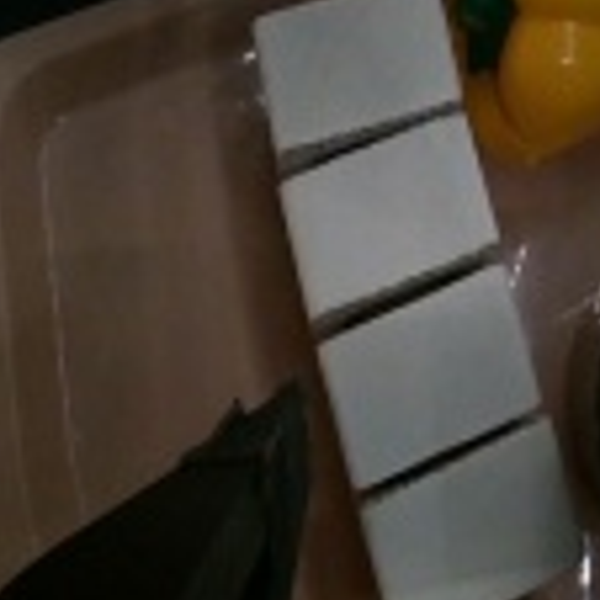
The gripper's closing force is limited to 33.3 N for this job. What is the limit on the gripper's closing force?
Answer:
33.3 N.
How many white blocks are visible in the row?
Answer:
Four.
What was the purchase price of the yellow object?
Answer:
The photo cannot show its price.
So how far away from us is the point at <491, 554> in this picture? Answer in a sentence.
Answer:
The point at <491, 554> lies at roughly 6.2 inches from the camera.
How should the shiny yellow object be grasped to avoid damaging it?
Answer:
Gently, with light, even pressure.
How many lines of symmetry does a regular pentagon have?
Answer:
A regular pentagon has five lines of symmetry.
Checking: how far is the point at <337, 119> from the pink tray near <98, 193>? Answer in a sentence.
Answer:
Between the point at <337, 119> and the pink tray near <98, 193>, the distance is 2.4 inches.
